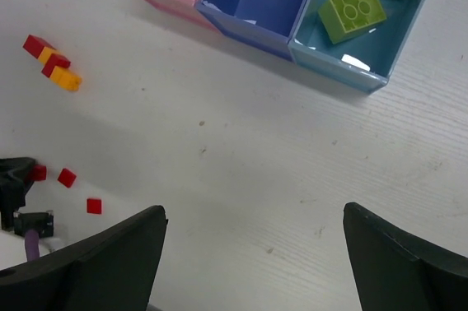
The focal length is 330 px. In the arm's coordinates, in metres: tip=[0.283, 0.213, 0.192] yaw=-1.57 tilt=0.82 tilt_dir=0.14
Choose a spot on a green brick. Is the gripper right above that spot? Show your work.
Green brick: pixel (348, 14)
Spot straight below the gripper: (287, 178)
Gap right in the picture ≈ 0.056 m
Gap up in the picture ≈ 0.139 m
Picture right, in the arm's axes = (cos(yaw), sin(yaw)) = (cos(-1.57), sin(-1.57)) = (0.001, -1.000)
Picture up, in the arm's axes = (-sin(yaw), cos(yaw)) = (1.000, 0.001)
Move = gap right · picture right + gap up · picture up = 0.056 · (0.001, -1.000) + 0.139 · (1.000, 0.001) = (0.139, -0.056) m
Goal = tip + move = (0.283, 0.213) + (0.139, -0.056) = (0.422, 0.157) m
Length of the move = √(0.139² + (-0.056)²) = 0.150 m
Lined up (within 0.02 m)? 0.150 ≥ 0.02, so no
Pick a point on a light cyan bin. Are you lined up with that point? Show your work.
Light cyan bin: pixel (368, 53)
Spot straight below the gripper: (287, 178)
Gap right in the picture ≈ 0.074 m
Gap up in the picture ≈ 0.111 m
Picture right, in the arm's axes = (cos(yaw), sin(yaw)) = (cos(-1.57), sin(-1.57)) = (0.001, -1.000)
Picture up, in the arm's axes = (-sin(yaw), cos(yaw)) = (1.000, 0.001)
Move = gap right · picture right + gap up · picture up = 0.074 · (0.001, -1.000) + 0.111 · (1.000, 0.001) = (0.111, -0.074) m
Goal = tip + move = (0.283, 0.213) + (0.111, -0.074) = (0.394, 0.139) m
Length of the move = √(0.111² + (-0.074)²) = 0.133 m
Lined up (within 0.02 m)? 0.133 ≥ 0.02, so no
